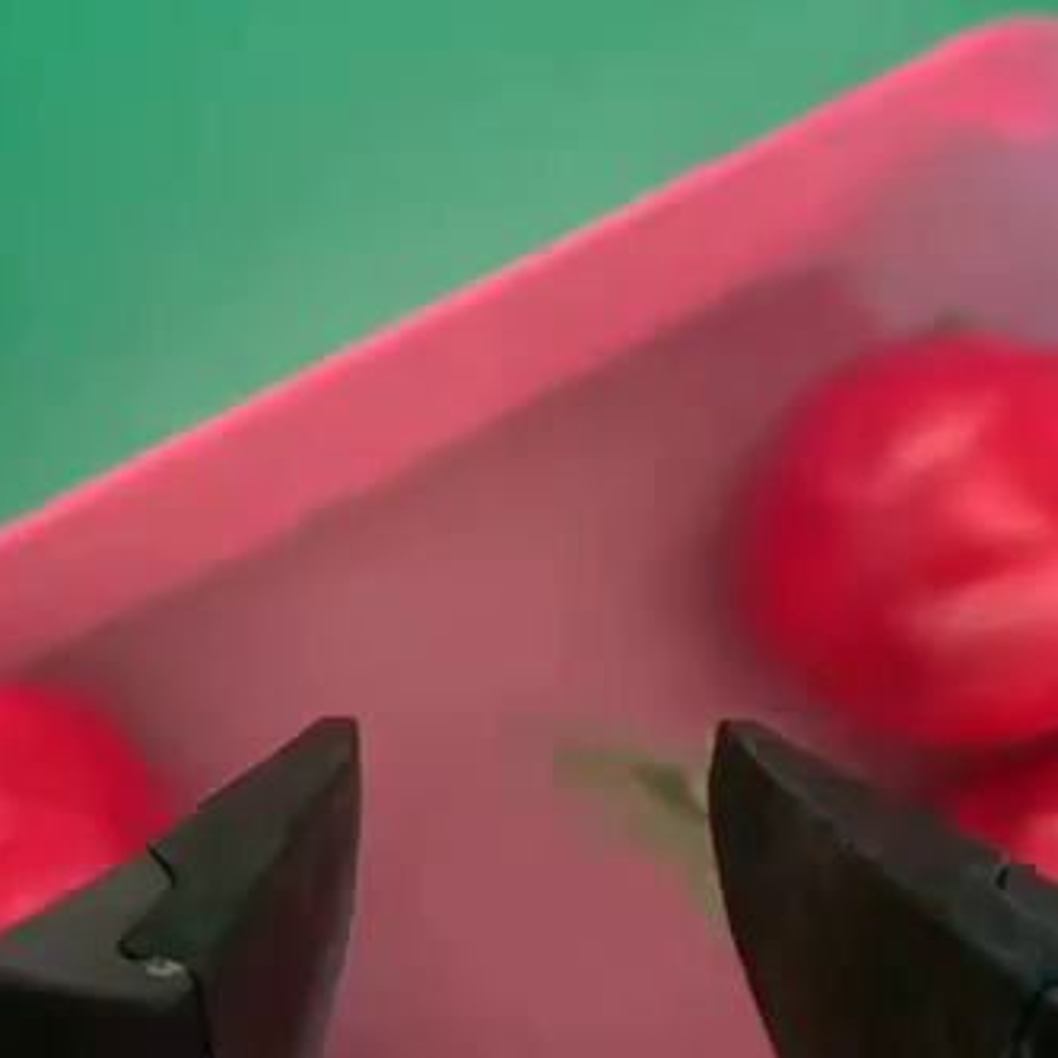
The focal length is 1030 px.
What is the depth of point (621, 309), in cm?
22.0
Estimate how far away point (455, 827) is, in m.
0.210
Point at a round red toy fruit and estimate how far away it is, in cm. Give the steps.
Position in the image: (976, 506)
Endpoints: (976, 335), (976, 741)
Size in pixels = 741 - 335 = 406 px
Physical size ≈ 6.7 cm
Depth = focal length × physical size / size in pixels = 1030 × 6.7 / 406 = 17.0 cm
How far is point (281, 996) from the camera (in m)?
0.079
